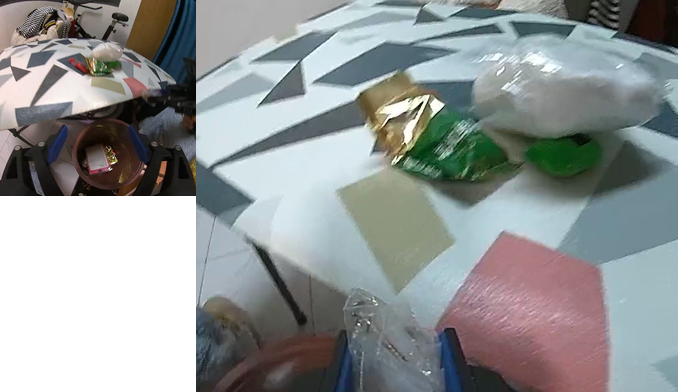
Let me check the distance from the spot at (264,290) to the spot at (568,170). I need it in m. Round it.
The spot at (264,290) and the spot at (568,170) sit about 0.77 metres from each other.

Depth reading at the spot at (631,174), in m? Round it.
As far as I can tell, the spot at (631,174) is 0.23 metres from the camera.

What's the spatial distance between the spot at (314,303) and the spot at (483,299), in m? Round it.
The estimated distance from the spot at (483,299) to the spot at (314,303) is 0.68 metres.

